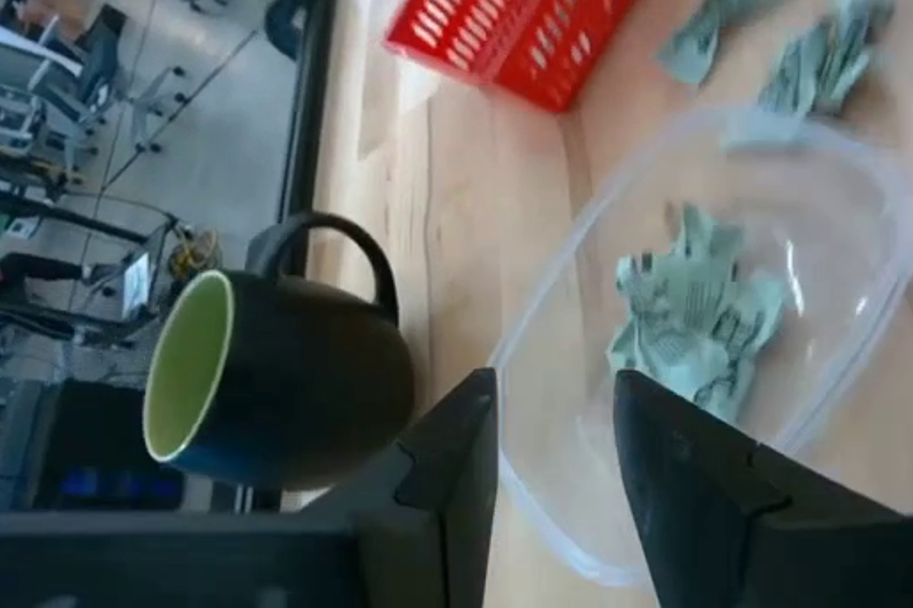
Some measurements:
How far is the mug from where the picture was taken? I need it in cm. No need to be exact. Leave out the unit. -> 24
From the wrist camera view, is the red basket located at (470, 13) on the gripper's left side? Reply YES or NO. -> YES
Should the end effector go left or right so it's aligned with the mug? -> left
